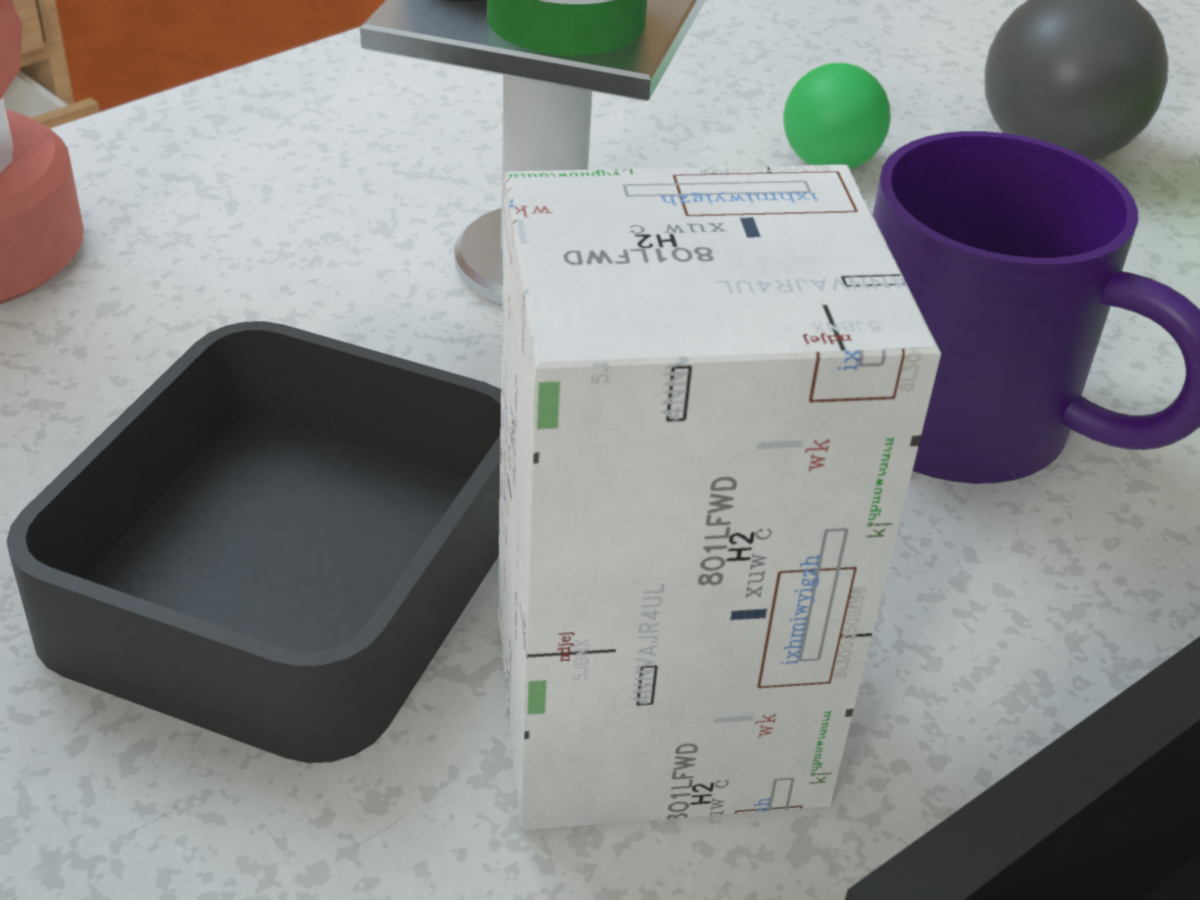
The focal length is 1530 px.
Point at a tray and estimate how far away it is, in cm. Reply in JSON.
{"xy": [268, 539], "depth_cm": 40.9}
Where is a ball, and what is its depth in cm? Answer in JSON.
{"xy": [1077, 73], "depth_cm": 54.8}
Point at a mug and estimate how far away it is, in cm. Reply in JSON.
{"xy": [1022, 306], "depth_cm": 40.6}
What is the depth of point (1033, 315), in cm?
40.8
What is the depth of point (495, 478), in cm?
39.2
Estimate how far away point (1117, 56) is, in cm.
54.7
